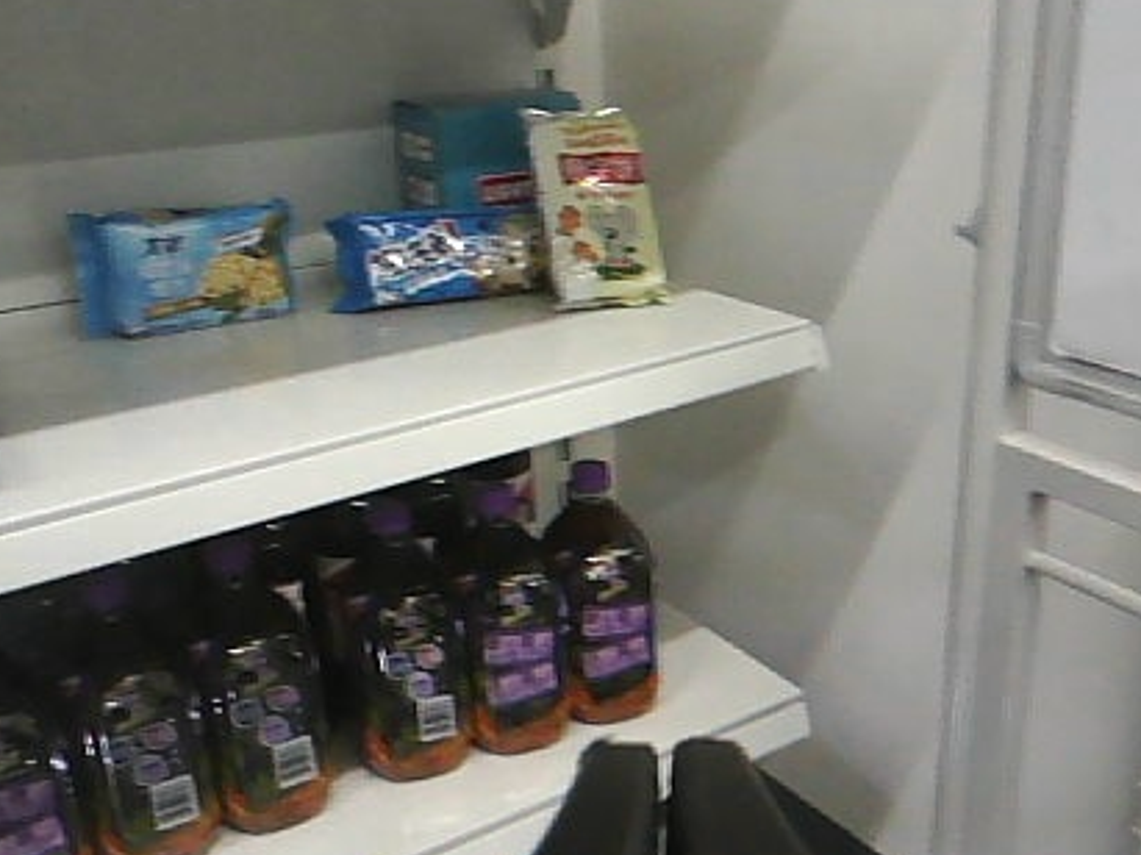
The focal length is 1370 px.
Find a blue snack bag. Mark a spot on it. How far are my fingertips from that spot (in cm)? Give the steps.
Where the fingertips would meet: pixel (665, 842), depth ~ 12.0 cm
Blue snack bag: pixel (162, 270), depth ~ 99.1 cm
Forward = object depth - fingertip depth = 99.1 - 12.0 = 87.1 cm
Right of the fingertips ~ -36.0 cm
Down from the fingertips ~ -19.5 cm
Straight-line distance = sqrt(forward**2 + right**2 + down**2) = sqrt(87.1**2 + (-36.0)**2 + (-19.5)**2) = 96.2 cm
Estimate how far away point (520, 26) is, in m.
1.208
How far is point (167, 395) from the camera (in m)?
0.890
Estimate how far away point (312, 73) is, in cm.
110.5
